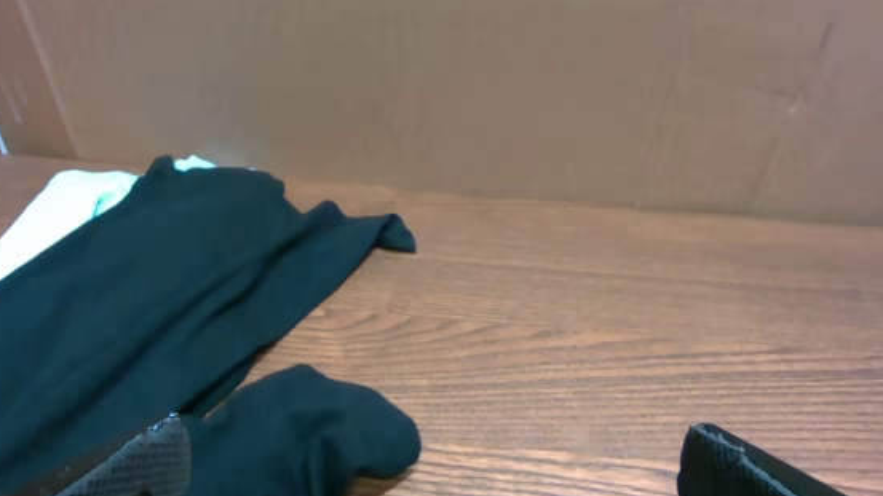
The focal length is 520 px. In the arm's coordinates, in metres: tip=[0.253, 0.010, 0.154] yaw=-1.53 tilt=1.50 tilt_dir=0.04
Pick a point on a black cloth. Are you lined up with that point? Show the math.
Black cloth: pixel (110, 338)
Where the gripper would land if lowered straight down: below the picture
Error right in the picture ≈ -0.186 m
Error up in the picture ≈ 0.178 m
Picture right, in the arm's axes = (cos(yaw), sin(yaw)) = (cos(-1.53), sin(-1.53)) = (0.041, -0.999)
Picture up, in the arm's axes = (-sin(yaw), cos(yaw)) = (0.999, 0.041)
Move = error right · picture right + error up · picture up = -0.186 · (0.041, -0.999) + 0.178 · (0.999, 0.041) = (0.170, 0.193) m
New position = tip + move = (0.253, 0.010) + (0.170, 0.193) = (0.423, 0.203) m
Distance to move = √(0.170² + 0.193²) = 0.257 m
Lined up (within 0.02 m)? 0.257 ≥ 0.02, so no
